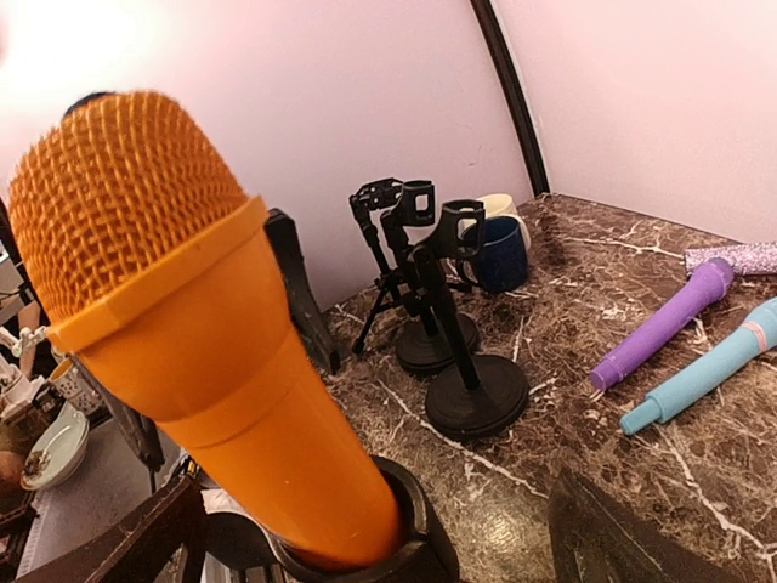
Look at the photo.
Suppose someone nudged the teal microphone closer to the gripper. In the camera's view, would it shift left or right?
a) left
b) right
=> a)
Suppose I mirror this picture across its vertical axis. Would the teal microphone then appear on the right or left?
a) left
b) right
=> a)
